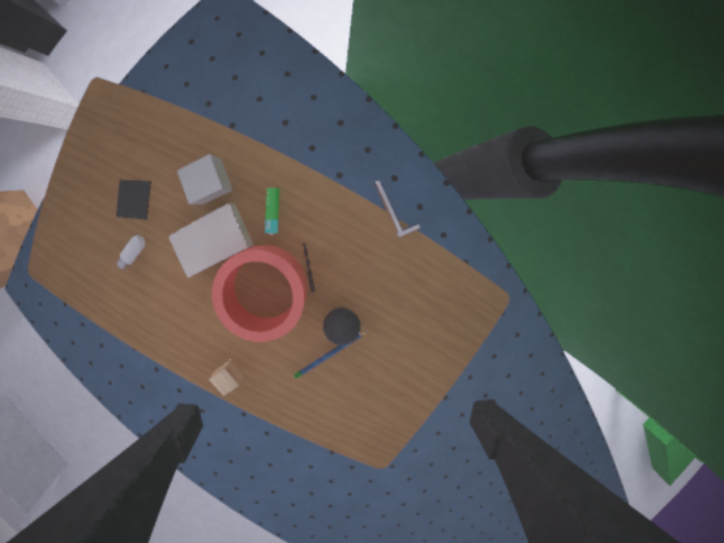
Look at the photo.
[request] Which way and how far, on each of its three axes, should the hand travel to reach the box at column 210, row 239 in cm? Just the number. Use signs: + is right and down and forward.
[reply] [-13.5, -2.8, +27.1]
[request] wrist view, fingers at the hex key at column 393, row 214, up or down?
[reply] up
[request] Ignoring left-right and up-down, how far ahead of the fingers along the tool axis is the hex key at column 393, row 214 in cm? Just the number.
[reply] 29.2
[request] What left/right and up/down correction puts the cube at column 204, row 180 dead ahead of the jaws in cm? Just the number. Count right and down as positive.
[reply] [-13.4, -9.2]
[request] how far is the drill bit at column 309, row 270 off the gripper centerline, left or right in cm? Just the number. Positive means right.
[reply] -2.8
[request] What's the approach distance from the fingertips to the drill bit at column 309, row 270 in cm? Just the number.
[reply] 29.3
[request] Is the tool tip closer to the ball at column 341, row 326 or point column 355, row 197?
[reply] ball at column 341, row 326
